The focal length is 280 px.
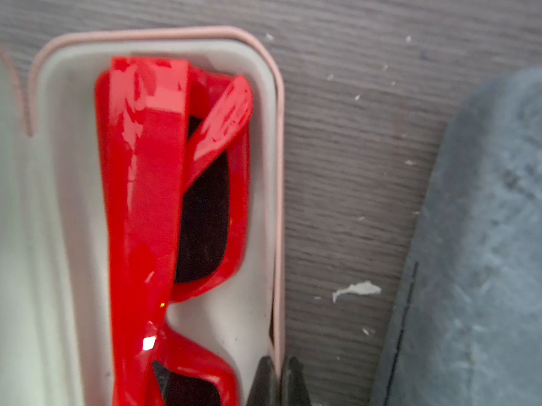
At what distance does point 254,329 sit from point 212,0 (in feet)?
0.30

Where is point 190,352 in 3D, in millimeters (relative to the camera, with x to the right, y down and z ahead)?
(-26, 45, 90)

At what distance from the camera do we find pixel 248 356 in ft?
0.30

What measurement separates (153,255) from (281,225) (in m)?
0.04

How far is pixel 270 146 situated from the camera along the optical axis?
0.08 m

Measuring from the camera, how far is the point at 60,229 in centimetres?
9.4

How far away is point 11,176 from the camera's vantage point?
0.10 meters

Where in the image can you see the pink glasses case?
(276, 177)

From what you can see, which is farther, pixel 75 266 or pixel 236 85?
pixel 75 266

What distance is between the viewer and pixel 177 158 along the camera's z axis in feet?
0.22

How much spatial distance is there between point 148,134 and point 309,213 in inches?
1.90

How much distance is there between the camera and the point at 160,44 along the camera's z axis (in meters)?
0.08

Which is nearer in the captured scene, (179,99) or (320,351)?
(179,99)

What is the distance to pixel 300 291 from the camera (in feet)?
0.30

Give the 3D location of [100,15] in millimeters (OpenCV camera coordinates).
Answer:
(-50, -51, 87)

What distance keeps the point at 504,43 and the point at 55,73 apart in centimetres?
12.7

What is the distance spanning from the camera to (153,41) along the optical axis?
0.08m
